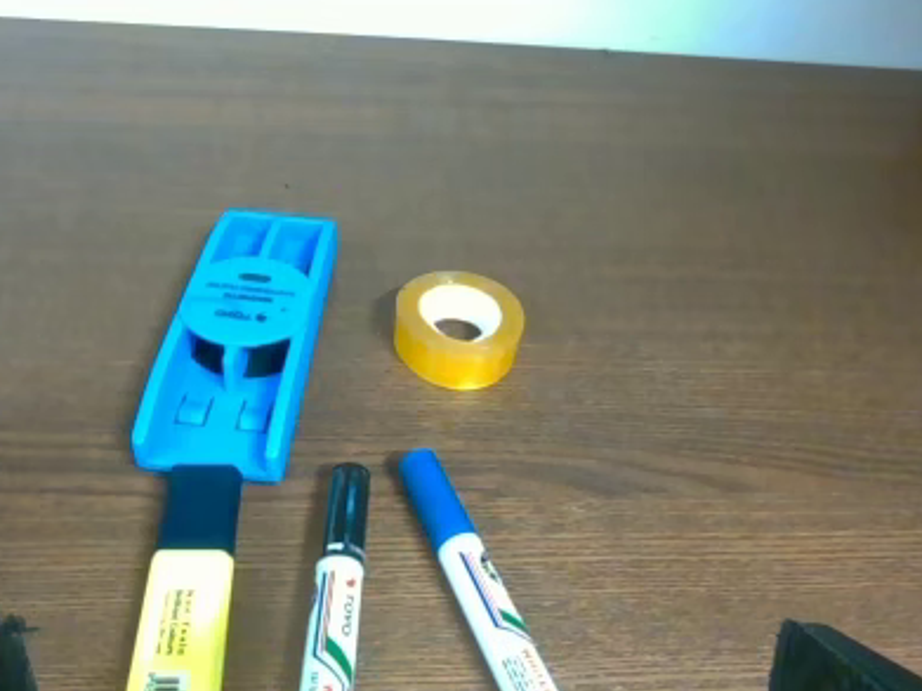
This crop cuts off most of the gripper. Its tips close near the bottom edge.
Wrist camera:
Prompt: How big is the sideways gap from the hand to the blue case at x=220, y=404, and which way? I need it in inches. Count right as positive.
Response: -2.9

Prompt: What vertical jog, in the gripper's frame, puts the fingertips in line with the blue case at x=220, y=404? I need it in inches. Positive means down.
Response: +2.2

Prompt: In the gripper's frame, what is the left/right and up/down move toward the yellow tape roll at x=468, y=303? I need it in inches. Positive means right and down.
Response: [+0.9, +1.5]

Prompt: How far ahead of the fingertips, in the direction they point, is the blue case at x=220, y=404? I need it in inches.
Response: 7.3

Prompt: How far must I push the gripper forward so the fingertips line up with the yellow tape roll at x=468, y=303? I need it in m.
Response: 0.247

